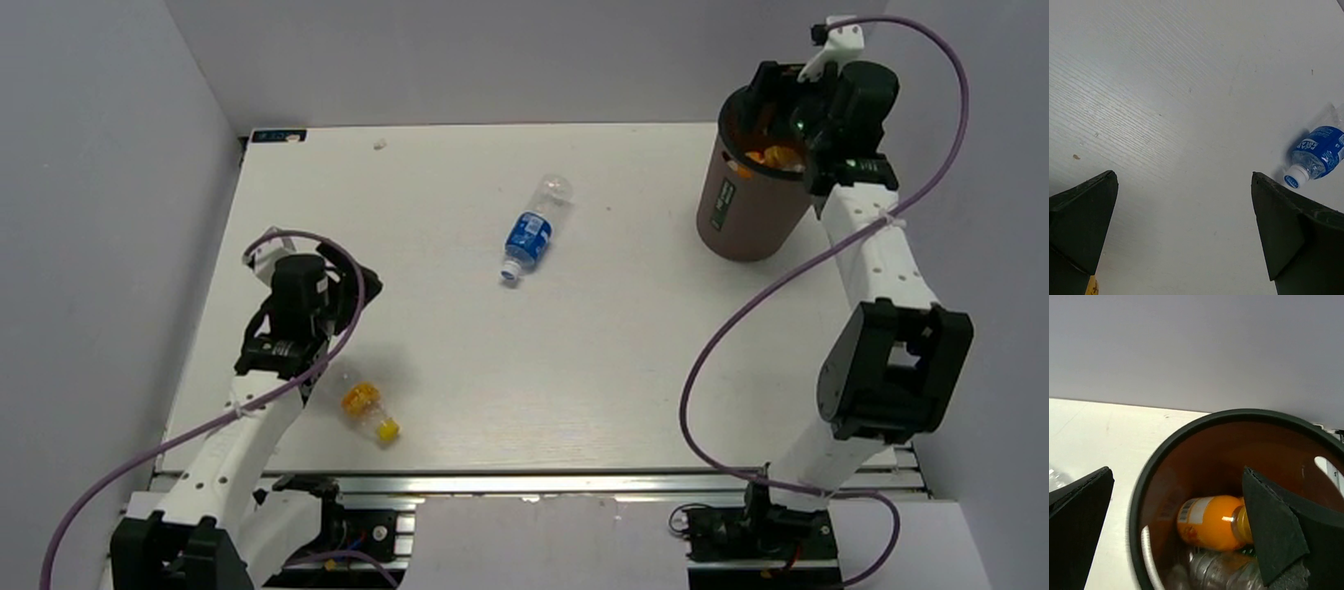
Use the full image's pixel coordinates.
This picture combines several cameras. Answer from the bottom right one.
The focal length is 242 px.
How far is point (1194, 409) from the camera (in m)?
0.520
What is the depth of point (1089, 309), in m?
0.356
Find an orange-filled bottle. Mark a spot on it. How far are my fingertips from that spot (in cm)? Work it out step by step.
Where the fingertips would meet: pixel (1177, 472), depth: about 14.9 cm
Orange-filled bottle: pixel (1212, 524), depth: about 25.0 cm
Forward = object depth - fingertip depth = 25.0 - 14.9 = 10.1 cm
Right of the fingertips: about 3.2 cm
Down from the fingertips: about 6.5 cm
Straight-line distance = sqrt(forward^2 + right^2 + down^2) = sqrt(10.1^2 + 3.2^2 + 6.5^2) = 12.4 cm
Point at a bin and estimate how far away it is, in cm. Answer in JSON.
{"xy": [1249, 415], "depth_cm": 21.4}
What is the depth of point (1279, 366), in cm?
38.0
